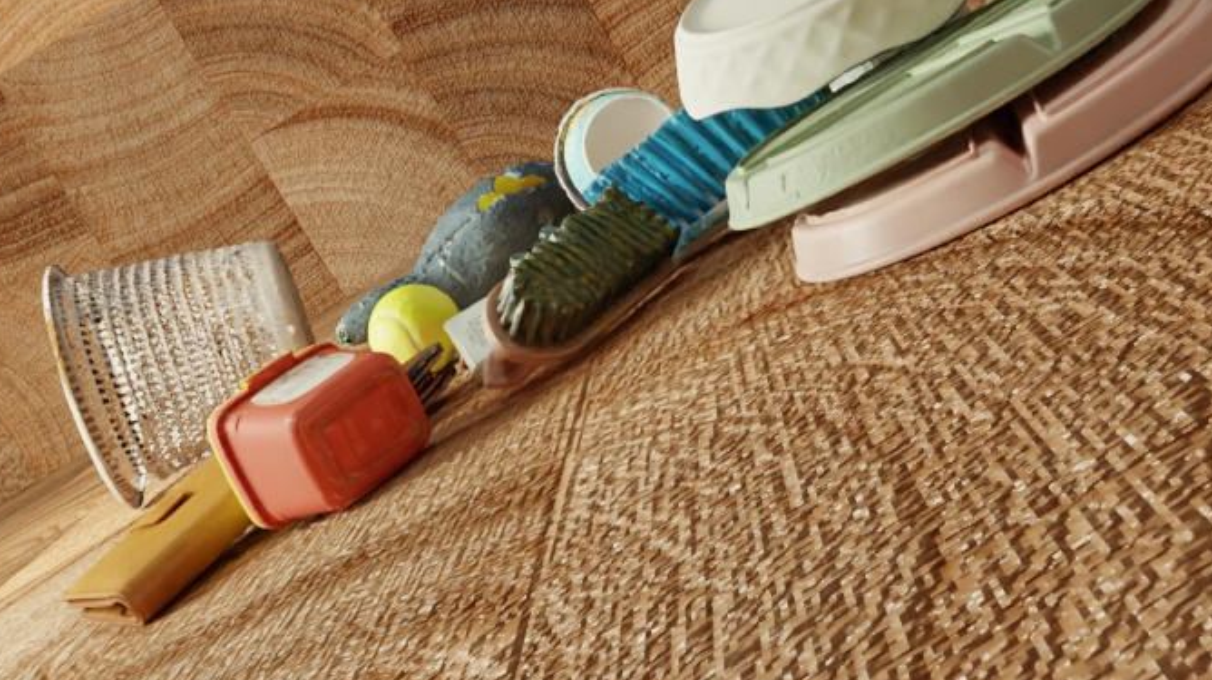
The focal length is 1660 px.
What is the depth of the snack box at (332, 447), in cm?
87.4
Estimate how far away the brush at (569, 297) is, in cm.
92.5
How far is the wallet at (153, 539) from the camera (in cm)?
92.9
